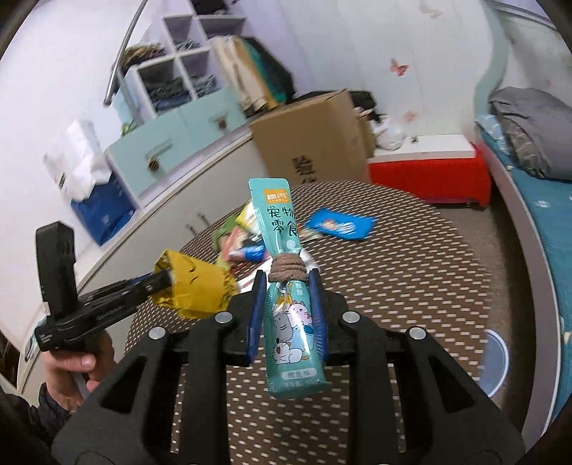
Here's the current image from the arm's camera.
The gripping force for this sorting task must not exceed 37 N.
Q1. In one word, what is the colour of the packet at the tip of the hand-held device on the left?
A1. Yellow

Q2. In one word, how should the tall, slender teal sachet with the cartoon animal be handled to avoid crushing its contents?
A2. Gently

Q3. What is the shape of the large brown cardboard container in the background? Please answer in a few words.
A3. Rectangular box

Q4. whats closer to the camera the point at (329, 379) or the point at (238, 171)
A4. the point at (329, 379)

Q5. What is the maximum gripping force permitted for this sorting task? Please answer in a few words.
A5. 37 N

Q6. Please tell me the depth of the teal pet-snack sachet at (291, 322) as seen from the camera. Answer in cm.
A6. 9.3 centimetres

